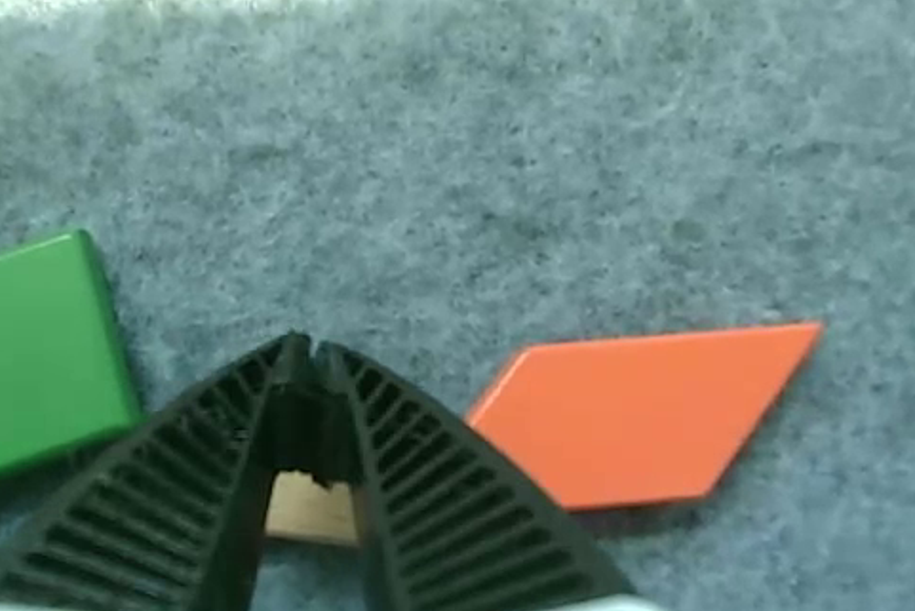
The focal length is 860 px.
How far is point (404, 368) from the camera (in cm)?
14.5
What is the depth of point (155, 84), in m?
0.16
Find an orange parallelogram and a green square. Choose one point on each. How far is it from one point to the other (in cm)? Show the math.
Orange parallelogram: at (643, 408), depth ≈ 13.4 cm
Green square: at (8, 358), depth ≈ 13.7 cm
Gap in the image plane ≈ 10.0 cm
Depth gap = 13.7 - 13.4 = 0.3 cm
Distance = sqrt(gap in the image plane^2 + depth gap^2) = sqrt(10.0^2 + 0.3^2) = 10.0 cm
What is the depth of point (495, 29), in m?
0.16
